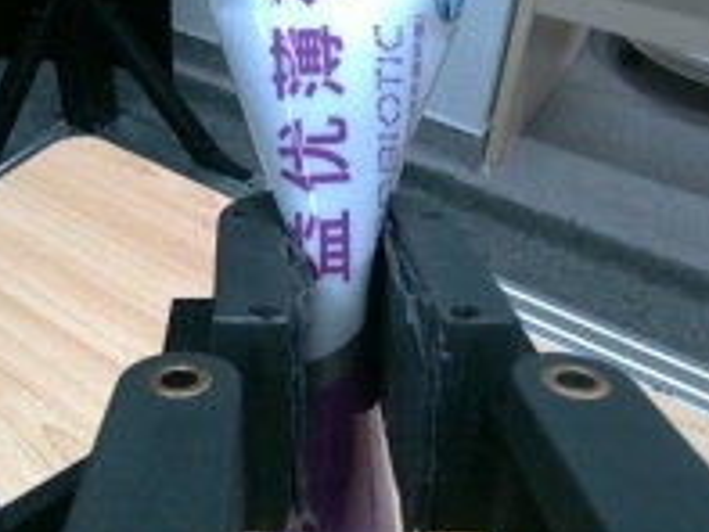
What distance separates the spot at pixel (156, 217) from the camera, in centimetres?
46.3 cm.
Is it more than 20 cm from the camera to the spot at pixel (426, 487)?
No.
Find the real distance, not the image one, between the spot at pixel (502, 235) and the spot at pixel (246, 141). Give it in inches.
21.0 in.
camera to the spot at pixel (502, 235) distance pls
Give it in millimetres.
1381 mm.
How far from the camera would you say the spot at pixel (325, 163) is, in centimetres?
8.7 cm.
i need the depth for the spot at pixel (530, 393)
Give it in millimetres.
72 mm.
